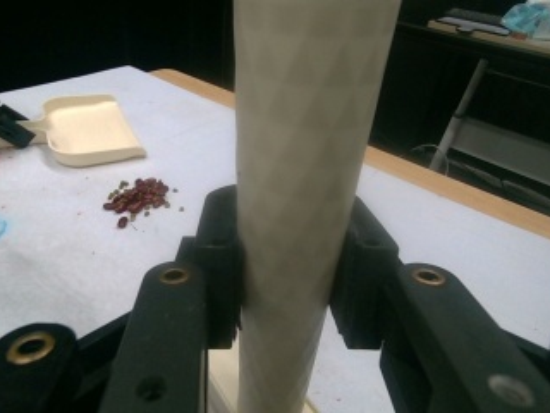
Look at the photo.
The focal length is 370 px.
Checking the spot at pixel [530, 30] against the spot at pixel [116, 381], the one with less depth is the spot at pixel [116, 381].
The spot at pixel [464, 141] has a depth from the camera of sixty-four inches.
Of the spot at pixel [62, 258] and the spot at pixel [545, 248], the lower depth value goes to the spot at pixel [62, 258].
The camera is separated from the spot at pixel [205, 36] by sixty-one inches.
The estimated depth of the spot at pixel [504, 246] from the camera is sixteen inches.
